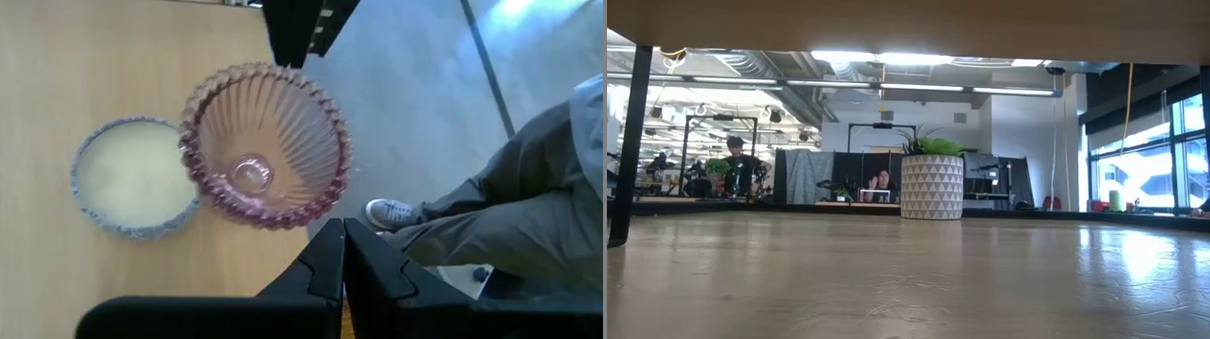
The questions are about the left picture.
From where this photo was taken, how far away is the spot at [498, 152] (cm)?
80.8
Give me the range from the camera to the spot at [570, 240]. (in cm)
61.9
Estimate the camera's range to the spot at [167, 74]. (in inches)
8.5
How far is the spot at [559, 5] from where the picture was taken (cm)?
239.4
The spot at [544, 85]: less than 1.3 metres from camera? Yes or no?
No
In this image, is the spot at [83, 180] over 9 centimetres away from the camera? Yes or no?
Yes
